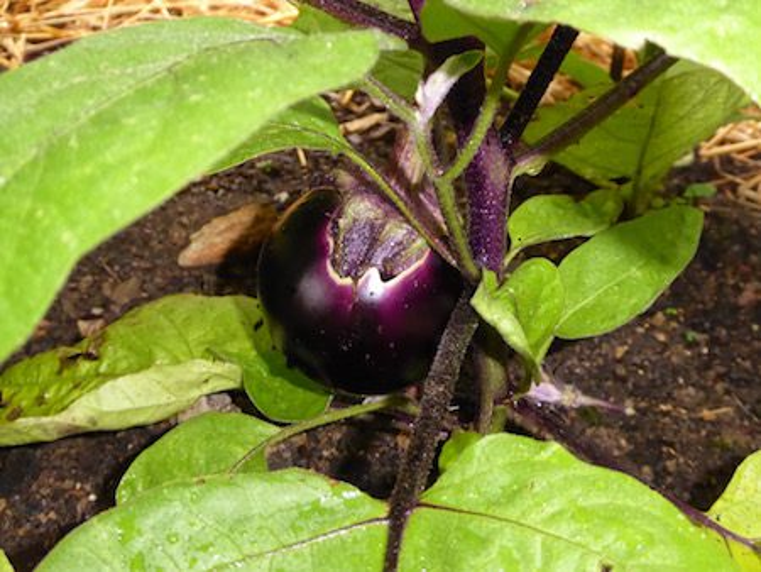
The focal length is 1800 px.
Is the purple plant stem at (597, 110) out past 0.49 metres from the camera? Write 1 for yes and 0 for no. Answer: 1
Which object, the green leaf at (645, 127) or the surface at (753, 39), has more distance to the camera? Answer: Probably the green leaf at (645, 127).
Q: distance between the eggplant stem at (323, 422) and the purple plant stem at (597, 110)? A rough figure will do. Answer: About 0.20 metres.
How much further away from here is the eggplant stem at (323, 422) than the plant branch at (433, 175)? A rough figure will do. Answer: My estimate is 0.15 metres.
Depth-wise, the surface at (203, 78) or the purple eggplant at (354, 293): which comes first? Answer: That's the surface at (203, 78).
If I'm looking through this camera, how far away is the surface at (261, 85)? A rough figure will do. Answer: 0.57 metres, roughly.
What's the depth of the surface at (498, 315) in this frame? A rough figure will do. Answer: Around 0.71 metres.
